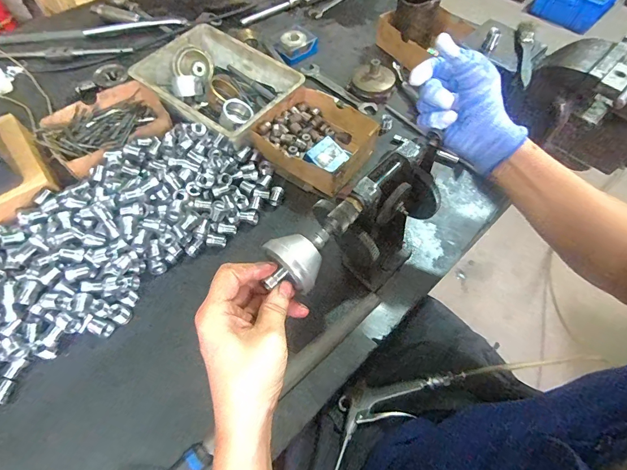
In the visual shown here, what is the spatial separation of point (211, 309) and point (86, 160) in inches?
15.64

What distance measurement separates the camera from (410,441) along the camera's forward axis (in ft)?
1.509

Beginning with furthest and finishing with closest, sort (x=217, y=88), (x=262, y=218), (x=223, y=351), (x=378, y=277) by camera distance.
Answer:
(x=217, y=88), (x=262, y=218), (x=378, y=277), (x=223, y=351)

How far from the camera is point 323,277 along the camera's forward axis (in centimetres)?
46.4

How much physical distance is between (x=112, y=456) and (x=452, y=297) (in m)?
0.941

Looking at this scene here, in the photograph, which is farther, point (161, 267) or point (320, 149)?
point (320, 149)

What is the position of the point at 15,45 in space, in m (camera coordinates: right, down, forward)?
(-0.605, -0.385, 0.737)

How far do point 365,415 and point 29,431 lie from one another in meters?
0.395

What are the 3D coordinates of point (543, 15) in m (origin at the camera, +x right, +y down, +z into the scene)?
(1.237, -1.181, 1.956)

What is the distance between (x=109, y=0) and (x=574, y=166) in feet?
3.181

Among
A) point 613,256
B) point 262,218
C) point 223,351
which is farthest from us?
point 262,218

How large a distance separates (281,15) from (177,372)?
0.756 meters

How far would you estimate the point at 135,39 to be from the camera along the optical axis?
0.744 meters

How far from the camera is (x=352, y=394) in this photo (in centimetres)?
53.2

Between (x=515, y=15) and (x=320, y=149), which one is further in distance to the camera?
(x=515, y=15)

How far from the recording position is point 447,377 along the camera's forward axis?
1.642ft

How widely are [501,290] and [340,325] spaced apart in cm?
87.2

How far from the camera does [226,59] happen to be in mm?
680

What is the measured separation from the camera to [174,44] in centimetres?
62.1

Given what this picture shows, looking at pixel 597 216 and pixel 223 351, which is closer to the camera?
pixel 223 351

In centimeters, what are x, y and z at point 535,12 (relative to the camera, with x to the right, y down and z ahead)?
(118.8, -119.3, 195.0)

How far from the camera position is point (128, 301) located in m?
0.456

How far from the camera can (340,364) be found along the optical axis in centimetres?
42.3
